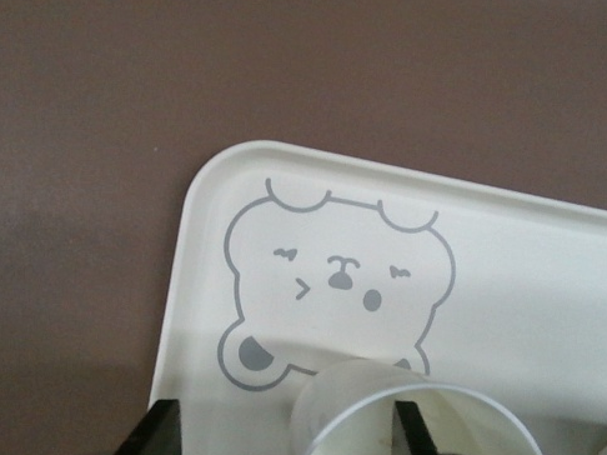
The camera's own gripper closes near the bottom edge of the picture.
the tray at x=563, y=310 left-right relation to gripper - right
jaw tips to the tray at x=563, y=310 forward along the gripper's axis - 6.4 cm
